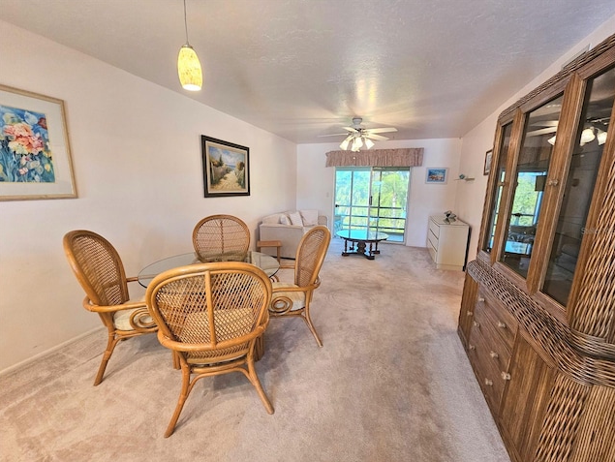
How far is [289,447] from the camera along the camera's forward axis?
48.5 inches

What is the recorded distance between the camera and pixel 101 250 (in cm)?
169

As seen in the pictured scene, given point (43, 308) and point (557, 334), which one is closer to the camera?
point (557, 334)

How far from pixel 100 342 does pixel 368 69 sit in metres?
3.29

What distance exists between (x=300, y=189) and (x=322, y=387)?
202 inches

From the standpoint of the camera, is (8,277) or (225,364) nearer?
(225,364)

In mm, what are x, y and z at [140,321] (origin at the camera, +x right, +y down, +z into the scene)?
(-1094, 592, 1584)

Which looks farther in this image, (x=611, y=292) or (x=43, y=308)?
(x=43, y=308)

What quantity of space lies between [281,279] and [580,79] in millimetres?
3237

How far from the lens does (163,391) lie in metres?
1.56

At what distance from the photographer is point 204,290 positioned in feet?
3.51

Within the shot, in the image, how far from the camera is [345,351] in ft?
6.49

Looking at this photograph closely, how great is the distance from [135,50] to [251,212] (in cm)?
273

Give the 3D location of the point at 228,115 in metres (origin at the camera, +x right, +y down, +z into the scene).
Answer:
(-1.19, -1.73, 3.60)

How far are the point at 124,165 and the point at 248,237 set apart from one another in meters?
1.35

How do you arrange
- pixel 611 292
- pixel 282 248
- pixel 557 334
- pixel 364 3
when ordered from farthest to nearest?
1. pixel 282 248
2. pixel 364 3
3. pixel 557 334
4. pixel 611 292

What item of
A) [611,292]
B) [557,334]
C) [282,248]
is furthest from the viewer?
[282,248]

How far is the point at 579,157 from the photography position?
1.04 metres

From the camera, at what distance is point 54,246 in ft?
6.16

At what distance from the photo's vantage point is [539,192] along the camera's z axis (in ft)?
4.22

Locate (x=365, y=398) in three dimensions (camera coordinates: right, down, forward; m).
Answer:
(0.37, 1.06, 1.53)

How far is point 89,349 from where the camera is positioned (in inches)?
77.1

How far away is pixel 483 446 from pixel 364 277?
2399mm
